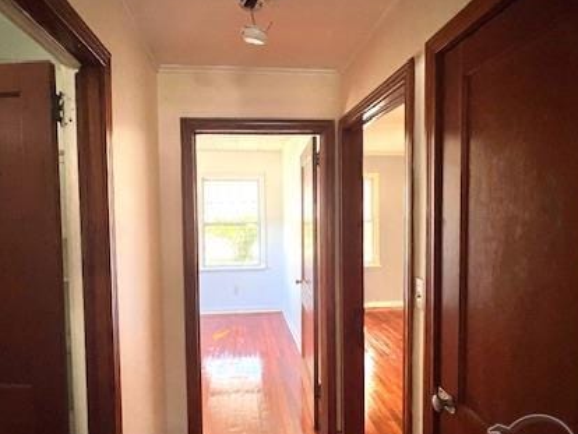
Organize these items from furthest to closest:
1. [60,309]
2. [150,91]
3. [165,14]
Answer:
1. [150,91]
2. [165,14]
3. [60,309]

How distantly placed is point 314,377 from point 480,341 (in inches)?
69.0

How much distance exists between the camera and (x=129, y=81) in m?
1.64

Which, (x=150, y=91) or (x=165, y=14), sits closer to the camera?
(x=165, y=14)

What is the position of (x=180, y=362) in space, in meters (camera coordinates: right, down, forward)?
(-0.64, 0.86, 2.28)

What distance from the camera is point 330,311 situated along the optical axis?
2.37m

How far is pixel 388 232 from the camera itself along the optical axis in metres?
5.95

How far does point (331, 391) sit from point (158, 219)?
1.46 m

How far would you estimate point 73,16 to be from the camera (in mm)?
1070

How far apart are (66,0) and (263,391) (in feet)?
9.41

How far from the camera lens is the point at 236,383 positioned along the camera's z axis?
3.26m

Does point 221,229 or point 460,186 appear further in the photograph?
point 221,229

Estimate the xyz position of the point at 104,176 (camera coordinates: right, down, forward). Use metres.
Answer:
(-0.62, -0.13, 1.30)

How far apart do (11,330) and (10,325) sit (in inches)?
0.6

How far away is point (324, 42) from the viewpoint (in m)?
1.95

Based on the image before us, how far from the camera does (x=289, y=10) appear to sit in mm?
1636

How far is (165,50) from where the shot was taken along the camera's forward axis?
200 centimetres

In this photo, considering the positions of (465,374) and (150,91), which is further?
(150,91)

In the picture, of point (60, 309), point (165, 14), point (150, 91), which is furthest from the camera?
point (150, 91)

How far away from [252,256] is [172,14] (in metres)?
4.33

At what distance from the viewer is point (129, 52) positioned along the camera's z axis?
1.65 metres

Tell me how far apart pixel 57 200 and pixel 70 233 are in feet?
0.40

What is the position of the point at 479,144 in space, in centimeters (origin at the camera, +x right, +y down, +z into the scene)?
(51, -19, 107)
